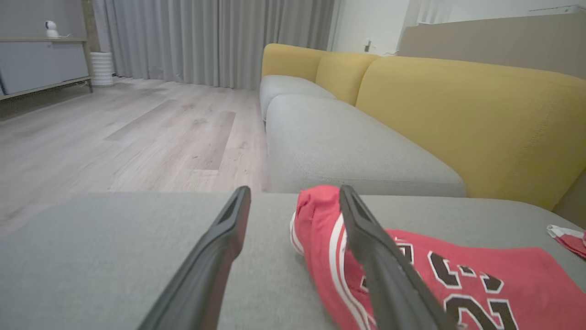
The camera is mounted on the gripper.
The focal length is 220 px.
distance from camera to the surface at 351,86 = 163.5cm
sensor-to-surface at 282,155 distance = 77.2cm
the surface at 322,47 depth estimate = 338.4cm
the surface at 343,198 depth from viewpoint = 10.0cm
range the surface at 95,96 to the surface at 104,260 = 270.4cm
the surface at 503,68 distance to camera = 68.3cm
